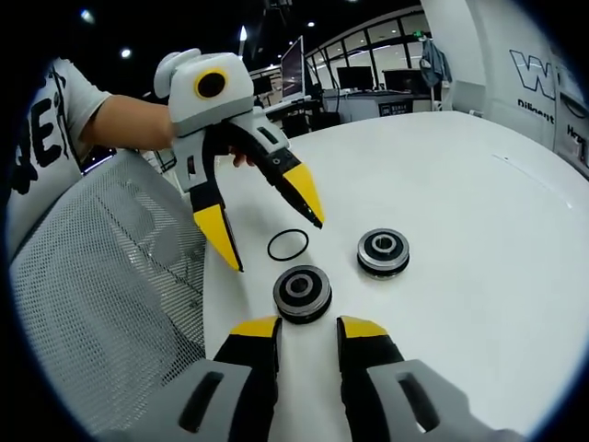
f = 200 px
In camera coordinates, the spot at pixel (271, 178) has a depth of 15.8 cm.
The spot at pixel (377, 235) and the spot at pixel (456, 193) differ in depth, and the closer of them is the spot at pixel (377, 235).
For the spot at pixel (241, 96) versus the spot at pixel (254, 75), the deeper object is the spot at pixel (254, 75).
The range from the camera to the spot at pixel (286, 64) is 61.0 cm.
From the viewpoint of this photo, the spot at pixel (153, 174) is 22.6 cm away.
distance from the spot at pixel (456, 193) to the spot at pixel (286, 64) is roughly 80.6 cm
